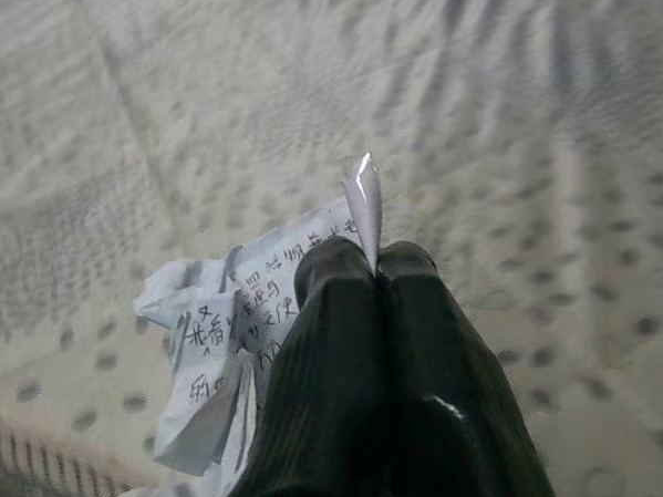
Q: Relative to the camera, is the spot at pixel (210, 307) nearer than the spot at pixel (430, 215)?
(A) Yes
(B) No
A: A
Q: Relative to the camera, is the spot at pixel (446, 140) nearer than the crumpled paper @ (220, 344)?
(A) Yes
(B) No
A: B
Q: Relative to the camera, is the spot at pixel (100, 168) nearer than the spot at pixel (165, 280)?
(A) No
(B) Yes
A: A
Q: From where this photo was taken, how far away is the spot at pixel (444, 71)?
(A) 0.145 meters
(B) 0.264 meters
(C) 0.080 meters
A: B
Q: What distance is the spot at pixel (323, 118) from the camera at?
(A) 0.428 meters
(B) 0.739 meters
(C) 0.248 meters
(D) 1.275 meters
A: C
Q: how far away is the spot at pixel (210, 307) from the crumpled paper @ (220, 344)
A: 0.011 meters
